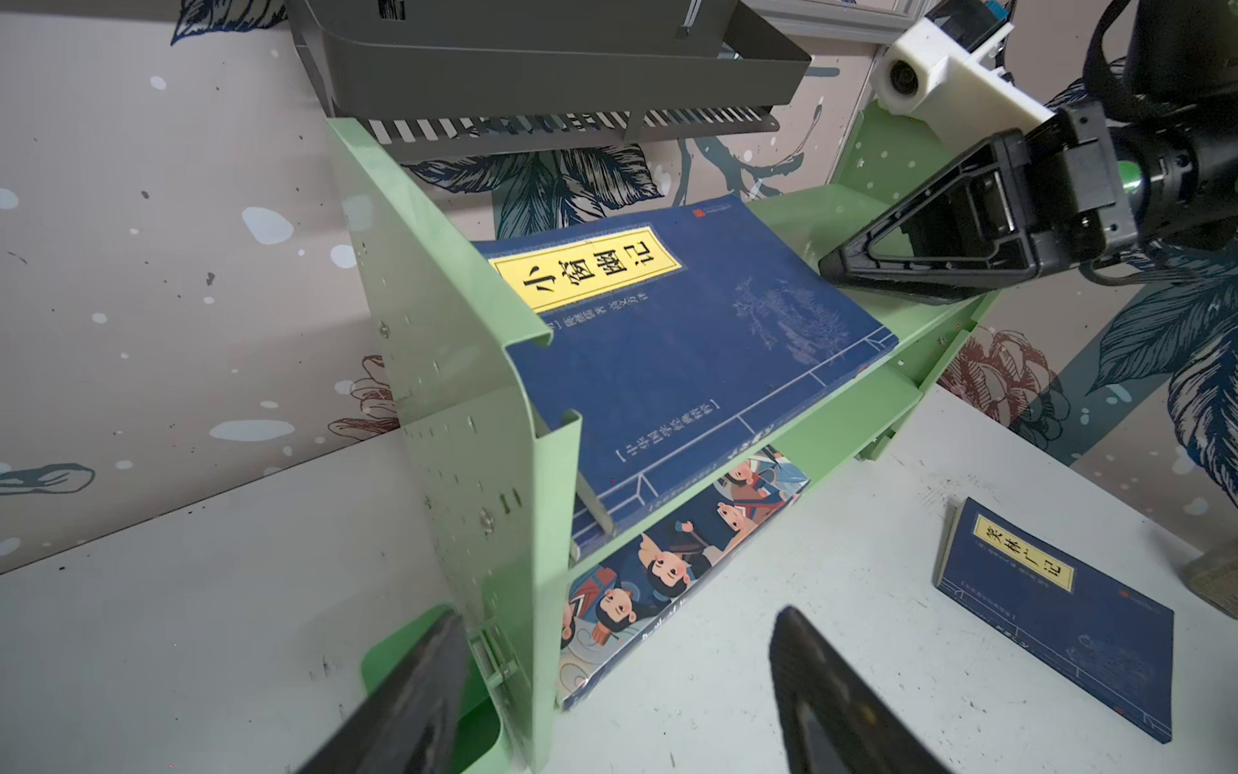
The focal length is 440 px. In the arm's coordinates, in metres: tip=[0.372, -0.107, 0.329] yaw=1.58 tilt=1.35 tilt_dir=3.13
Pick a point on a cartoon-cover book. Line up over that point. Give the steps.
Cartoon-cover book: at (670, 570)
Spot straight below the gripper: below the image
Error right in the image: about 0.052 m
Error up in the image: about 0.103 m
Image right, in the arm's axes = (cos(yaw), sin(yaw)) = (cos(1.58), sin(1.58)) = (-0.009, 1.000)
Image up, in the arm's axes = (-sin(yaw), cos(yaw)) = (-1.000, -0.009)
Move = error right * image right + error up * image up = 0.052 * (-0.009, 1.000) + 0.103 * (-1.000, -0.009) = (-0.103, 0.051) m
Goal = tip + move = (0.372, -0.107) + (-0.103, 0.051) = (0.269, -0.056) m
Distance to move = sqrt((-0.103)^2 + 0.051^2) = 0.115 m
Lined up already (within 0.02 m)? 0.115 >= 0.02, so no
